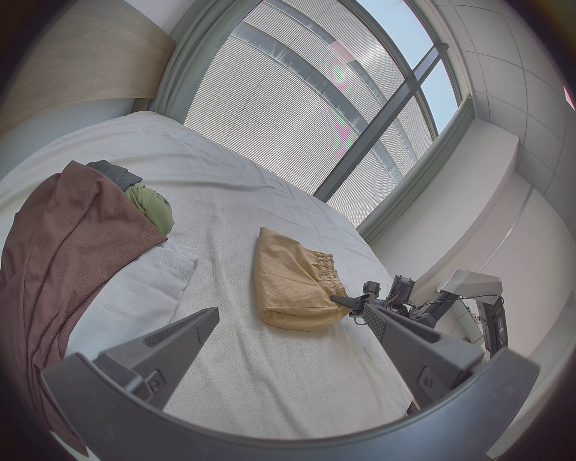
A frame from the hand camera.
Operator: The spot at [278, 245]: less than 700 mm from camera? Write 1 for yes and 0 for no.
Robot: 1
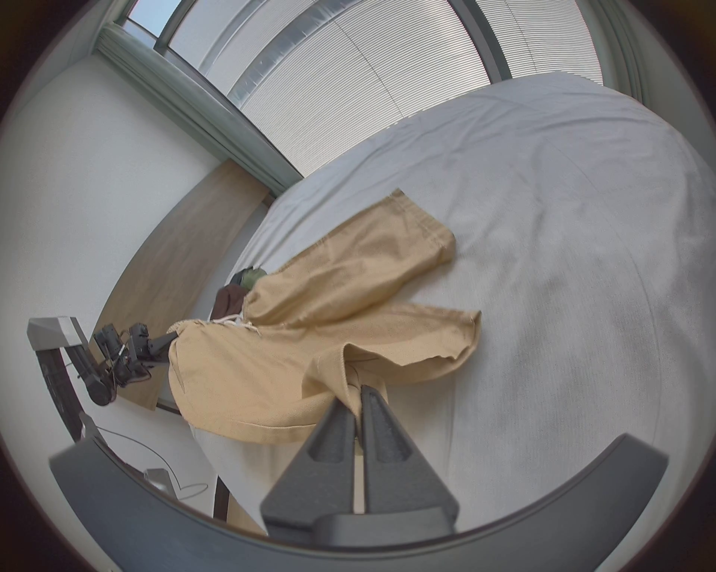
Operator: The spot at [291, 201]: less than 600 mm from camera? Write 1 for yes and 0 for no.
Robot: 0
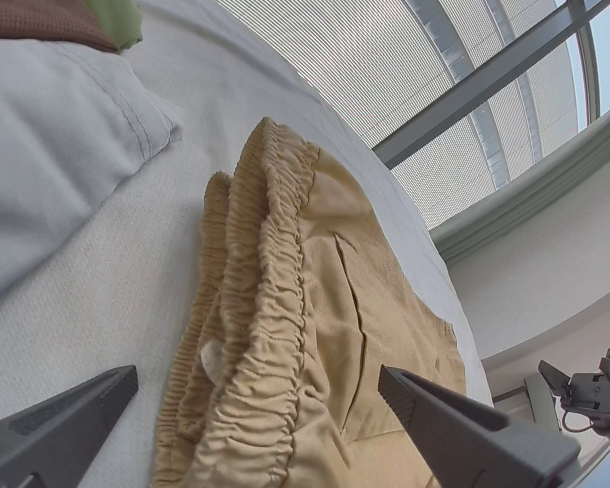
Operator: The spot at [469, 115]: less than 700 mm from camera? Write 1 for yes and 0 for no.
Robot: 0
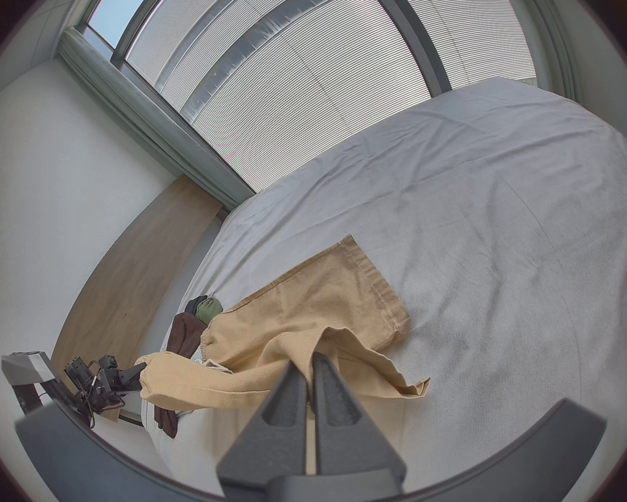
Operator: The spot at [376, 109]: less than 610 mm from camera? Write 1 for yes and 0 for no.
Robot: 0
